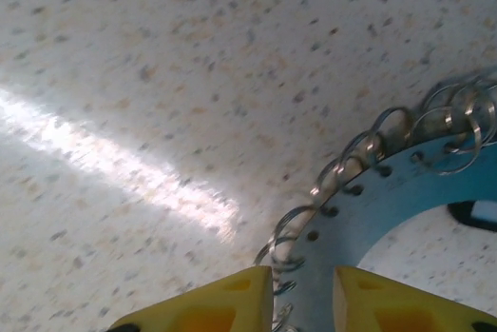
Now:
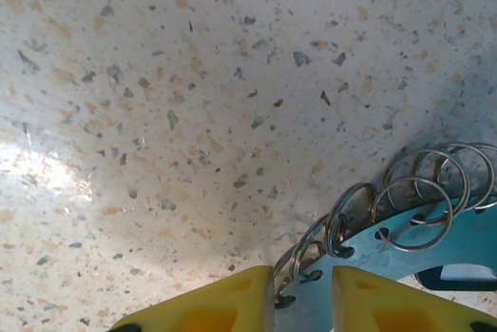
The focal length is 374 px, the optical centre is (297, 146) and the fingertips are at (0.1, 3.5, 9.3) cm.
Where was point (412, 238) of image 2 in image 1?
[446, 164]
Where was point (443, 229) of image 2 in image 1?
[473, 157]
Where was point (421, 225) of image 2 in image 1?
[453, 154]
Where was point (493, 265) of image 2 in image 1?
out of view
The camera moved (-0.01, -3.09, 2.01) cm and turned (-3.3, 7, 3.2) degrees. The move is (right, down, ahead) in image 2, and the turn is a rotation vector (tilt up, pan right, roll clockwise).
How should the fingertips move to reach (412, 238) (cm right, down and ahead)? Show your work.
Same point in image 1: (446, 164)
Lens distortion: small
With the camera's turn undone = (446, 164) rotated by (3.3, -7, -3.2) degrees = (395, 135)
Parallax in y = 135 - 238 = -103 px
Pixels from centre = 135 - 146 = -11 px
Depth = (focal length * move down - pixels from centre * move ahead) / parallax = (374 * (-3.09) - (-11) * 2.01) / (-103) = (-1155.66 - (-22.11)) / (-103) = -1133.55 / (-103) = 11.0 cm
Right of the camera = (x - centre x) * depth / focal length = (412 - 297) * 11.0 / 374 = 3.4 cm
Down from the camera = (y - centre y) * depth / focal length = (238 - 146) * 11.0 / 374 = 2.7 cm
Offset = (right, down, depth) - fingertips = (3.4, 2.7, 11.0) - (0.1, 3.5, 9.3) = (3.3, -0.8, 1.7) cm
Between the fingers? no
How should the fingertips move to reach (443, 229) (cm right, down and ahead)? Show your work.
Same point in image 1: (473, 157)
Lens distortion: small
With the camera's turn undone = (473, 157) rotated by (3.3, -7, -3.2) degrees = (420, 127)
Parallax in y = 127 - 229 = -102 px
Pixels from centre = 127 - 146 = -19 px
Depth = (focal length * move down - pixels from centre * move ahead) / parallax = (374 * (-3.09) - (-19) * 2.01) / (-102) = (-1155.66 - (-38.19)) / (-102) = -1117.47 / (-102) = 11.0 cm
Right of the camera = (x - centre x) * depth / focal length = (443 - 297) * 11.0 / 374 = 4.3 cm
Down from the camera = (y - centre y) * depth / focal length = (229 - 146) * 11.0 / 374 = 2.4 cm
Offset = (right, down, depth) - fingertips = (4.3, 2.4, 11.0) - (0.1, 3.5, 9.3) = (4.2, -1.1, 1.7) cm
Between the fingers? no
